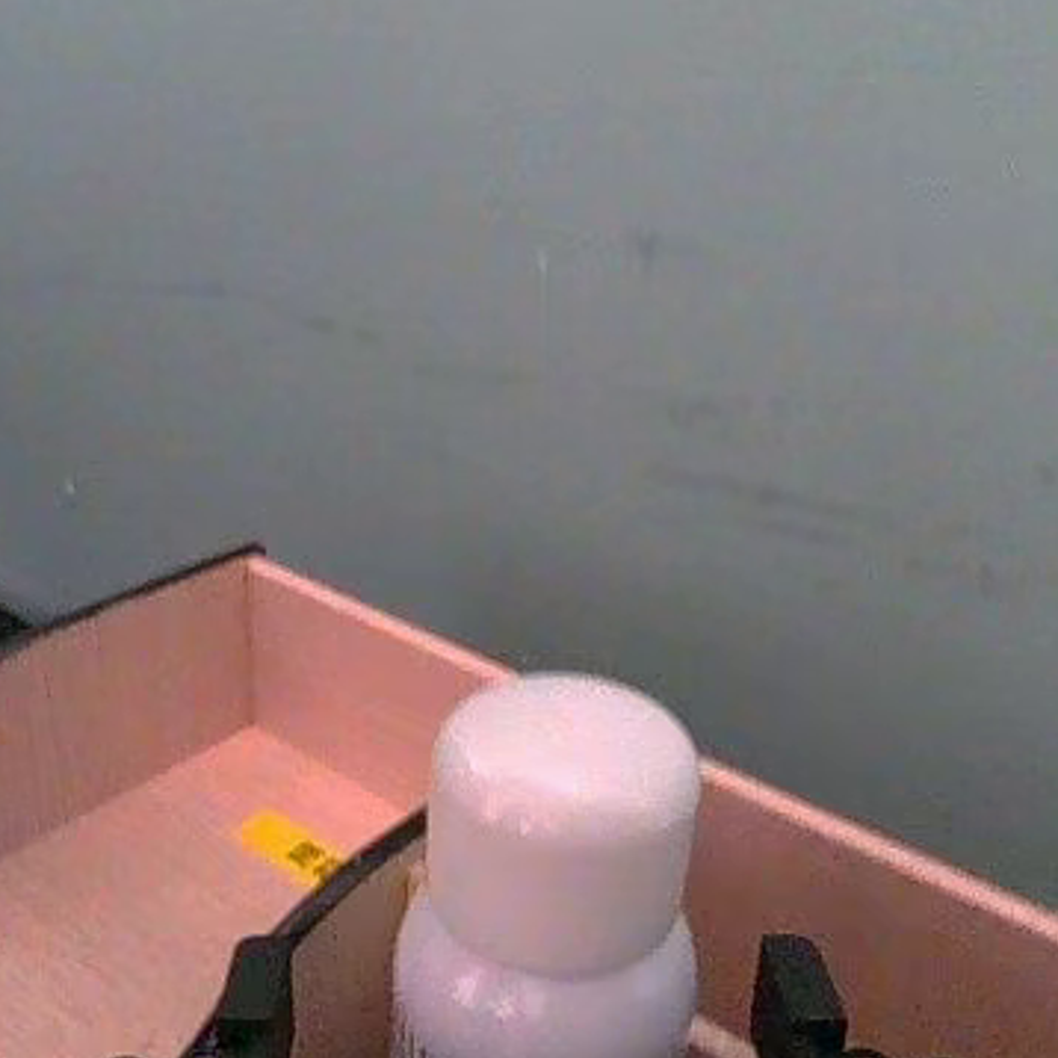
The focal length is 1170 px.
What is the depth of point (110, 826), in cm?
29.8
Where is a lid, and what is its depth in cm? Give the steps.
Position in the image: (568, 781)
Edge pixels: (541, 970), (578, 677)
Apparent size = sqrt((578 - 541)**2 + (970 - 677)**2) = 295 px
Physical size ~ 3.9 cm
Depth = focal length * physical size / apparent size = 1170 * 3.9 / 295 = 15.5 cm
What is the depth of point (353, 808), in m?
0.310
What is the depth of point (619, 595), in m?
0.350
